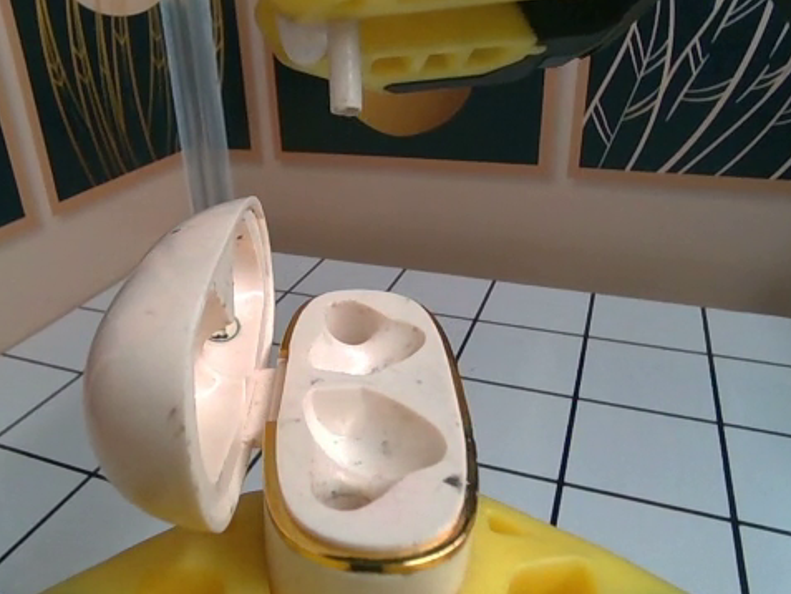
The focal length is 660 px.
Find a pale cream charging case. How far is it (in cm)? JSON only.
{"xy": [357, 420], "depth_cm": 7.7}
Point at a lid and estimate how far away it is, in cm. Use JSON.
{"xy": [176, 382], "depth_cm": 6.0}
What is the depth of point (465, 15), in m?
0.149
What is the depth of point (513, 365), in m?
0.552
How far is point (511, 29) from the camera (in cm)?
15.1
